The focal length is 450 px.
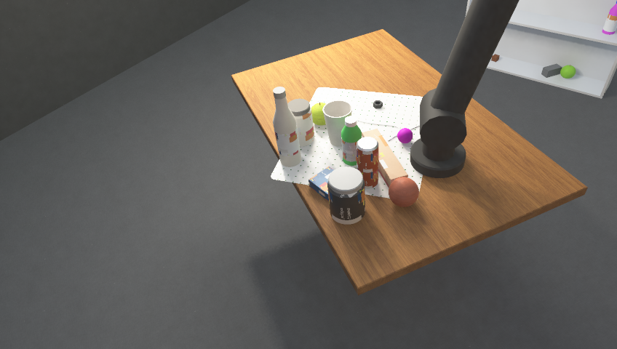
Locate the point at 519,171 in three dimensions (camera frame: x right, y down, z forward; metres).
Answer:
(0.534, -0.006, 1.146)

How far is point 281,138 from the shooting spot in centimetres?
117.5

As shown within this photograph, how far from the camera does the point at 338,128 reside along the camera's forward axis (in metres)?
1.229

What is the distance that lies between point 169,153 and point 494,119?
68.32 inches

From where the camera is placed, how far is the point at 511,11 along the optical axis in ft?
2.873

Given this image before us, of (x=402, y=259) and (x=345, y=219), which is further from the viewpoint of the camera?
(x=345, y=219)

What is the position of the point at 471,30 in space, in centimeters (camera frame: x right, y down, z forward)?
(32.8, -29.1, 91.1)

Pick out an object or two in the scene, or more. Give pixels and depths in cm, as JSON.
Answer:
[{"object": "bottle", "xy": [285, 130], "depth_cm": 115.5}, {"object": "jar", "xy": [303, 121], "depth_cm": 123.2}]

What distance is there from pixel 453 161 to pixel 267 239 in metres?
1.034

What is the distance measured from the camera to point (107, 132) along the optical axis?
2656 millimetres

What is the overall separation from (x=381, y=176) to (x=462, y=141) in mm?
222

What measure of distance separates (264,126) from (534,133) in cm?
156.3

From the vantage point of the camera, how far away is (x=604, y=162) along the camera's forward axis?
2094 mm

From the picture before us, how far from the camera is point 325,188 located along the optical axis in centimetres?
113.5

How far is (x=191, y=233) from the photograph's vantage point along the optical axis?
203.2cm

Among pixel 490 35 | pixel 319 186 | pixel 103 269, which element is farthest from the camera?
pixel 103 269

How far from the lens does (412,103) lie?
54.97 inches

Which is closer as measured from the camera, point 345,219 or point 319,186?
point 345,219
